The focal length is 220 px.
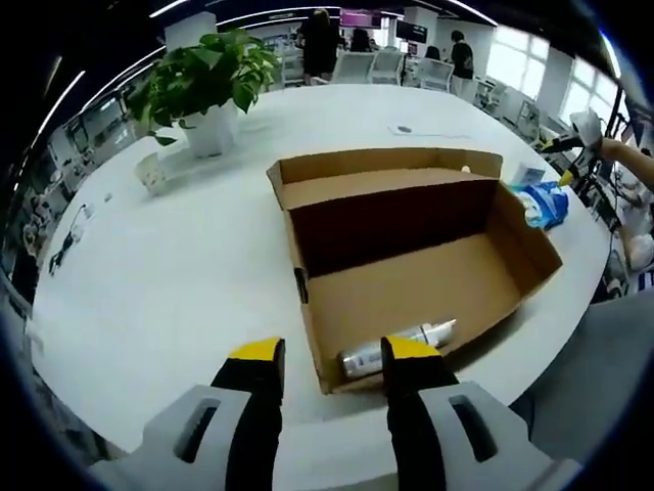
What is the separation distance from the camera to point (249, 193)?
33.6 centimetres

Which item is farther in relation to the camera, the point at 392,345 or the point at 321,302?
the point at 321,302

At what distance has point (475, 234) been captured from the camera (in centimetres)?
28.1

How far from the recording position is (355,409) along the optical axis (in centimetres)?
16.1

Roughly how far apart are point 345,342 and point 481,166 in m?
0.312

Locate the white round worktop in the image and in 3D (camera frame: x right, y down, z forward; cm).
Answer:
(153, 276), at (-27.6, 5.1, 24.0)

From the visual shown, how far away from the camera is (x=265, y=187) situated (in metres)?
0.344

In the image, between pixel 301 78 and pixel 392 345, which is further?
pixel 301 78

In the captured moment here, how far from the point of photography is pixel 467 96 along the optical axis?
2.595 metres

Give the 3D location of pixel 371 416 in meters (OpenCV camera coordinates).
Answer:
(0.035, 0.167, 0.156)

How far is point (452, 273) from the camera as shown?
0.243 m

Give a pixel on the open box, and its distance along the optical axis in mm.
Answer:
[409,256], 260 mm

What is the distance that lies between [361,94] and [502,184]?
70.3cm

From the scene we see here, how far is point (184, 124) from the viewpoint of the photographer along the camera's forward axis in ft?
0.990

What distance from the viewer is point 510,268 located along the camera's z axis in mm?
237

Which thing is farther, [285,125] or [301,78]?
[301,78]

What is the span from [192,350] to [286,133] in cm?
48.8

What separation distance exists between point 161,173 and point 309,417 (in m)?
0.515

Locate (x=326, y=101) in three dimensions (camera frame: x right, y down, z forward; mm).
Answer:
(-28, -489, 633)
